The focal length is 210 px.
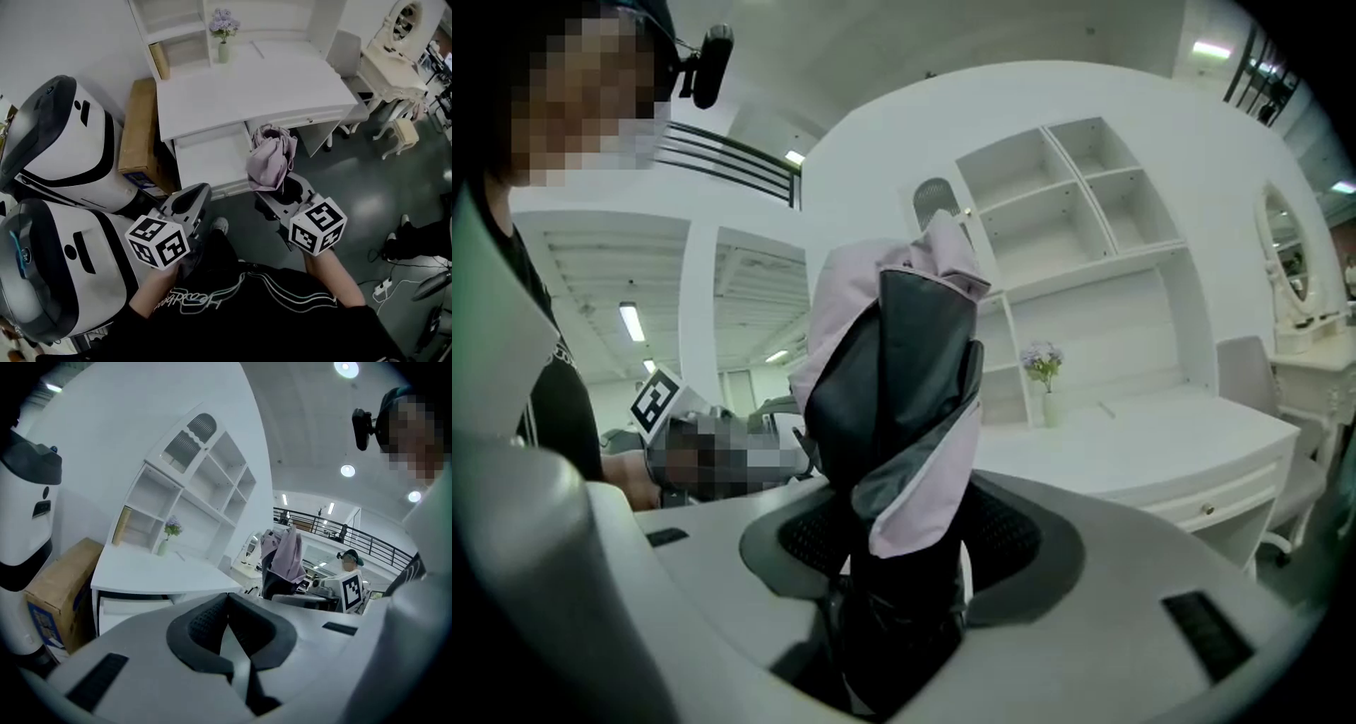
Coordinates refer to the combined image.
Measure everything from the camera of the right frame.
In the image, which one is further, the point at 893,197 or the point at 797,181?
the point at 797,181

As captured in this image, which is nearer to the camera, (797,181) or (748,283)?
(797,181)

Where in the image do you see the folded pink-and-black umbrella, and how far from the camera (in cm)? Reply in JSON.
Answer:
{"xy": [893, 372], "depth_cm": 8.3}

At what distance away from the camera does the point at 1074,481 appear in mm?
360

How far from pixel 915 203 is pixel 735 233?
1.483m

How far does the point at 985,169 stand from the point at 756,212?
180.2 centimetres

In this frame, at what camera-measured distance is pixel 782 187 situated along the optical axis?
1813mm

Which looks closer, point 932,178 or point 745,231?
point 932,178

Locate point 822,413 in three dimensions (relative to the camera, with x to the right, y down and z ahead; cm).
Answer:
(-3.4, 2.1, 8.1)

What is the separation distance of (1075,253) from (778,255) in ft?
7.419

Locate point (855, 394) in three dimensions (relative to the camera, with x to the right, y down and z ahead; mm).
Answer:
(-20, 13, 82)

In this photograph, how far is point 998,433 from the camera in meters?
0.768

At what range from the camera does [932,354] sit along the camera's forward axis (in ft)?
0.281

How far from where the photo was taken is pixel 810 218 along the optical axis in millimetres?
1727

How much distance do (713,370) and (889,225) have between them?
1.451 m

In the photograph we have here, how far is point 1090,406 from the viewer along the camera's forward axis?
2.400ft

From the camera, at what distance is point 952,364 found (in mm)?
89

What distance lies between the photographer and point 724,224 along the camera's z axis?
3.831 ft
